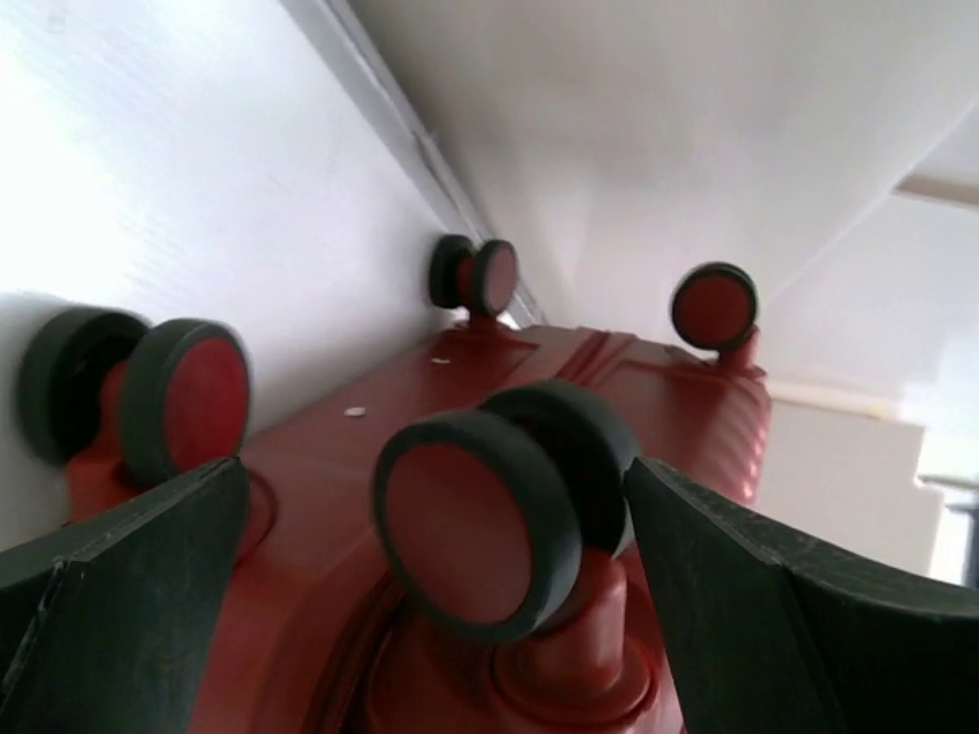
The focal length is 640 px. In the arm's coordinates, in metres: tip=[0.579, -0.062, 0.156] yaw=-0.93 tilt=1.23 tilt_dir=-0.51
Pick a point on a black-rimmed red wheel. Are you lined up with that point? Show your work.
Black-rimmed red wheel: at (715, 297)
Going straight down, the gripper lands at: (135, 403)
Offset right in the picture ≈ 0.309 m
Offset up in the picture ≈ -0.053 m (measured parallel to the ground, though from here the point appears above the landing spot)
Picture right, in the arm's axes = (cos(yaw), sin(yaw)) = (cos(-0.93), sin(-0.93)) = (0.598, -0.802)
Picture up, in the arm's axes = (-sin(yaw), cos(yaw)) = (0.802, 0.598)
Move = offset right × picture right + offset up × picture up = 0.309 × (0.598, -0.802) + (-0.053) × (0.802, 0.598) = (0.142, -0.280) m
New position = tip + move = (0.579, -0.062) + (0.142, -0.280) = (0.721, -0.342) m
Length of the move = √(0.142² + (-0.280)²) = 0.314 m
Lined up (within 0.02 m)? 0.314 ≥ 0.02, so no
